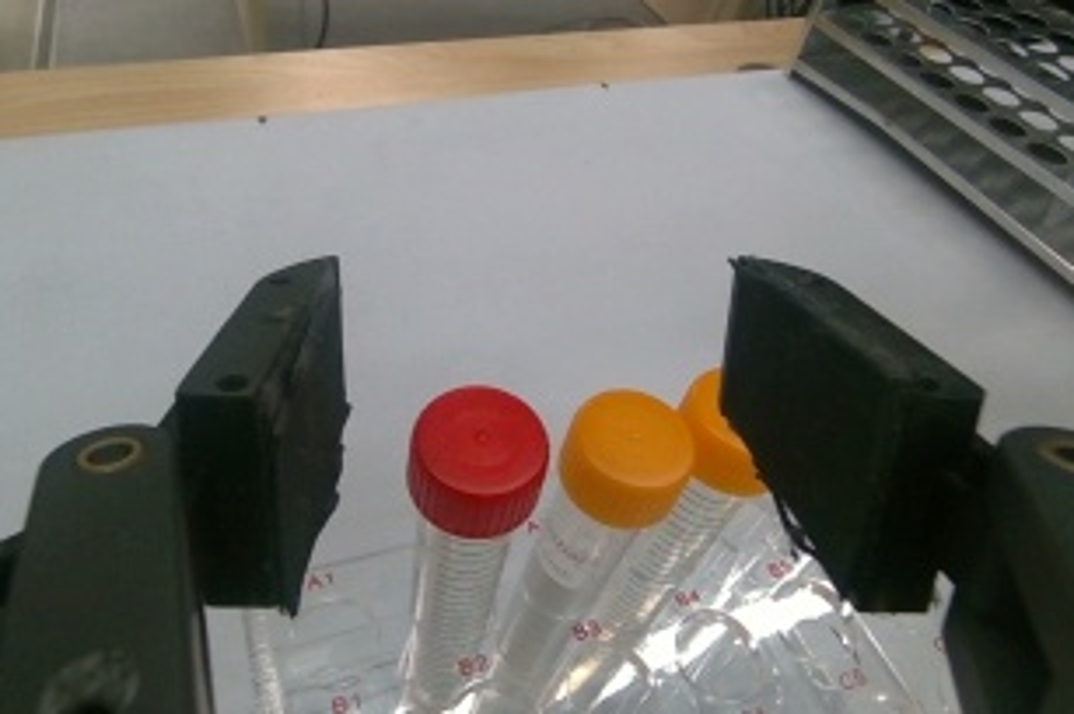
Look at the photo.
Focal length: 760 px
<question>What's the red cap's width?</question>
<answer>2.0 cm</answer>
<question>Compare the depth of the red cap and the metal test-tube rack near (1061, 99); which is closer to the camera?
Options: the metal test-tube rack | the red cap</question>
<answer>the red cap</answer>
